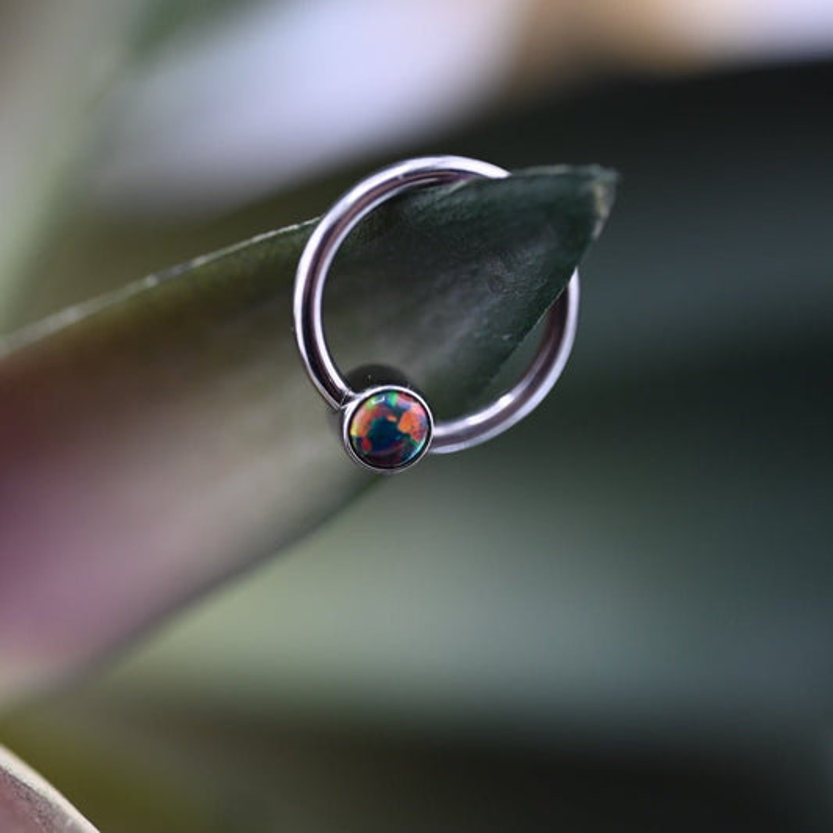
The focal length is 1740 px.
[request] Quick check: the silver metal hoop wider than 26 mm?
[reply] no
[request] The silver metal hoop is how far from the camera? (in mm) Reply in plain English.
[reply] The distance from the camera to the silver metal hoop is 74 mm.
